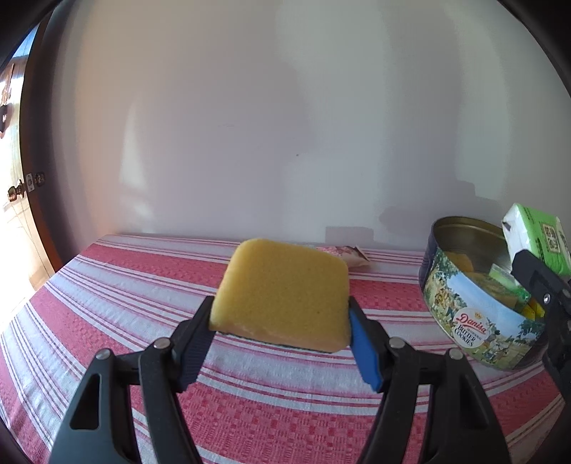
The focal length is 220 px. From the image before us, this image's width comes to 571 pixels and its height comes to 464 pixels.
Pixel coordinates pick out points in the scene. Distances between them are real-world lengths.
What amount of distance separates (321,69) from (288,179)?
0.562 feet

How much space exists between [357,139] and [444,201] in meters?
0.172

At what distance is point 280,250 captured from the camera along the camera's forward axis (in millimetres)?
113

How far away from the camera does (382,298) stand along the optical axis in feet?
0.762

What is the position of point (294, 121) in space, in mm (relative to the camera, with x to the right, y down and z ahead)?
(18, -166, 270)

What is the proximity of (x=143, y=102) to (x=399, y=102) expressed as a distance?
16.65 inches

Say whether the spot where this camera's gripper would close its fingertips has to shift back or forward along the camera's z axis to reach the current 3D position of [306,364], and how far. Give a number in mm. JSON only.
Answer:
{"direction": "forward", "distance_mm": 36}

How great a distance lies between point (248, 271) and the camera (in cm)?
10.3

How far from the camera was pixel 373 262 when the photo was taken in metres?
0.300

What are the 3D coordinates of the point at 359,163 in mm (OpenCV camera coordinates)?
(110, -109, 280)

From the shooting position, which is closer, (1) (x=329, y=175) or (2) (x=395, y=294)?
(2) (x=395, y=294)

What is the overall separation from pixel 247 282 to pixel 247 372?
0.366 ft

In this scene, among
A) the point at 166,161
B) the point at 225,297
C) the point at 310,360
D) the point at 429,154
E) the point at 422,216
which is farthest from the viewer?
the point at 166,161

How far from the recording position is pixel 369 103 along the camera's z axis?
23.5cm

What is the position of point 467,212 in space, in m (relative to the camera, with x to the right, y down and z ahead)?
(0.313, -0.049, 0.266)

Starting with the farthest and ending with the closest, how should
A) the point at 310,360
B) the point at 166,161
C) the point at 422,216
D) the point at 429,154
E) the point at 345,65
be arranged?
the point at 166,161
the point at 422,216
the point at 429,154
the point at 345,65
the point at 310,360

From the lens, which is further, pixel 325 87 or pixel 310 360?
pixel 325 87

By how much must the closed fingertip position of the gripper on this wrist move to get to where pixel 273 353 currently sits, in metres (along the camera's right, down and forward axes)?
(-0.006, 0.065, 0.048)

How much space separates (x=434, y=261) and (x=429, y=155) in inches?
6.27

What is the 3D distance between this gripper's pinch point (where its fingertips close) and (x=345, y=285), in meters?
0.042

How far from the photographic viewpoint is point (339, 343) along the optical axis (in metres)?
0.090

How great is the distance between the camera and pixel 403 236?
0.317 metres

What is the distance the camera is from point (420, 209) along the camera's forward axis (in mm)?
288

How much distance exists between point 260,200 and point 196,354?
0.284 m

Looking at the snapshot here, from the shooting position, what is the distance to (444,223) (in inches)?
10.16

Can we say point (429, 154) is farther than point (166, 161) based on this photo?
No

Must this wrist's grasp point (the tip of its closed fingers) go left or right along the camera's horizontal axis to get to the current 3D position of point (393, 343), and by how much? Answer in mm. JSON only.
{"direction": "right", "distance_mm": 45}
